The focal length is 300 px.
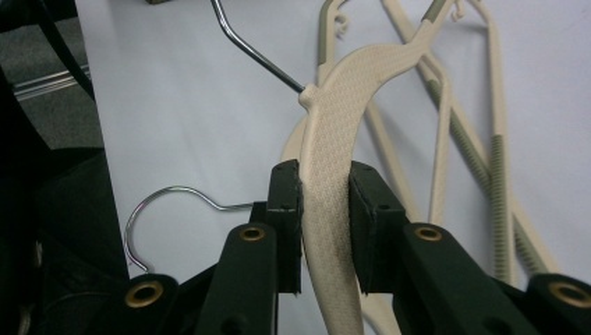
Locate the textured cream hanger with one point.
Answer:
[335, 210]

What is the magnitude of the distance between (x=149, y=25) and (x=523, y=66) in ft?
0.987

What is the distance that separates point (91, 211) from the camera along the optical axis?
0.273 metres

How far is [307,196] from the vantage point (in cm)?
8.3

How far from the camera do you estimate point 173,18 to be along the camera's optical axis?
0.259 m

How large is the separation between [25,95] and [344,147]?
4.713ft

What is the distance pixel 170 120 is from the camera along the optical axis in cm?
19.9

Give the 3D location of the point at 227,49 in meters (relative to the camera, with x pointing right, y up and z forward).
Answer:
(-0.053, 0.093, 0.238)

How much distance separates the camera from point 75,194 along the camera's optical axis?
0.283m

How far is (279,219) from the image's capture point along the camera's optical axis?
7.1 cm

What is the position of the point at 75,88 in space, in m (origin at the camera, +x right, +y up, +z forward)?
(-0.810, 0.291, 1.112)

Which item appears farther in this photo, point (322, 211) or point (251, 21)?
point (251, 21)

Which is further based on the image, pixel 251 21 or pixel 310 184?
pixel 251 21

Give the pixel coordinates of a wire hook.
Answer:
(259, 57)

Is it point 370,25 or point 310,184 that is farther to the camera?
point 370,25

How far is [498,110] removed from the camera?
204 millimetres

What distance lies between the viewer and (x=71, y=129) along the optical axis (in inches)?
40.22

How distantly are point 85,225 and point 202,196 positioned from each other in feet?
0.550

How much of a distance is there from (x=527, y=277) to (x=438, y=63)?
0.503 ft
